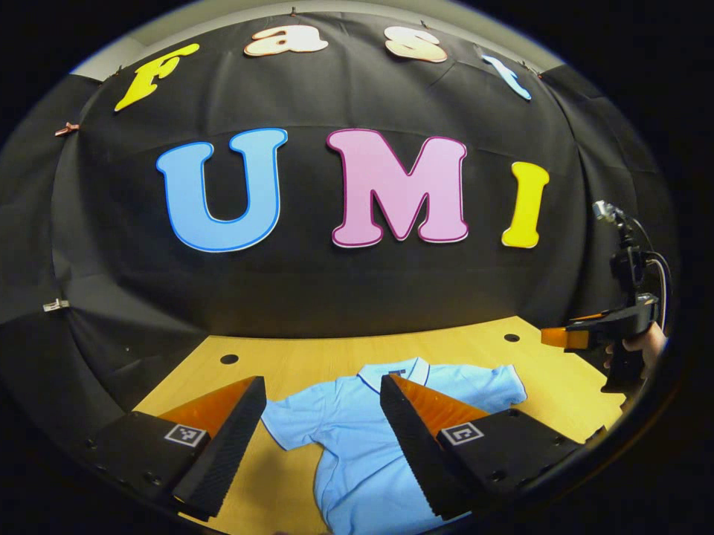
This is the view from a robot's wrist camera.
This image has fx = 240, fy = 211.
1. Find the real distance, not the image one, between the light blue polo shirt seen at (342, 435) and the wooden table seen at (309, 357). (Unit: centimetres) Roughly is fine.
30 cm
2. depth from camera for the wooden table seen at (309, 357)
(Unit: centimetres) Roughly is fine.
59 cm
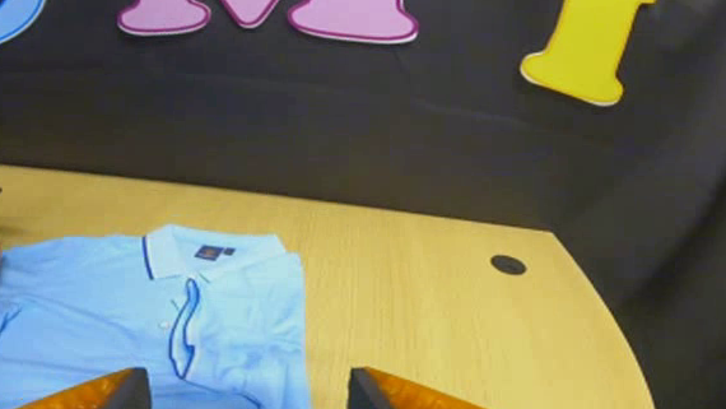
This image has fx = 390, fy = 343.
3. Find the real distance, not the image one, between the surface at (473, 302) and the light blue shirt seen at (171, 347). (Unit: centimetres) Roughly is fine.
36 cm
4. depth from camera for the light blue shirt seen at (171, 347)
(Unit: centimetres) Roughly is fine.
30 cm
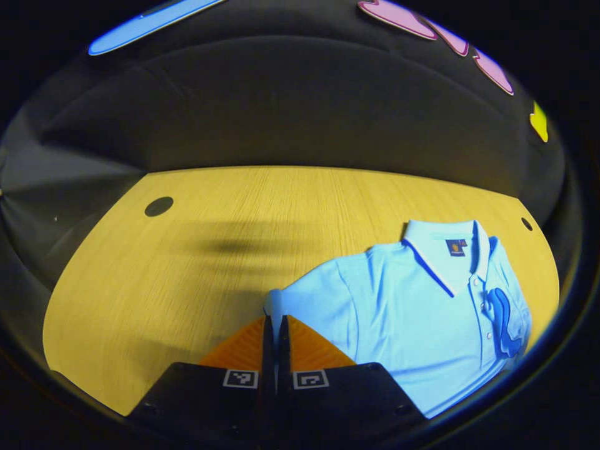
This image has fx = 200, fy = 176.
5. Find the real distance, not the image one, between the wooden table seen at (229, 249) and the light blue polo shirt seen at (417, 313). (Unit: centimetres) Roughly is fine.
20 cm
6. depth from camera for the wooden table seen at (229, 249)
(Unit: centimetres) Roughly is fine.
20 cm
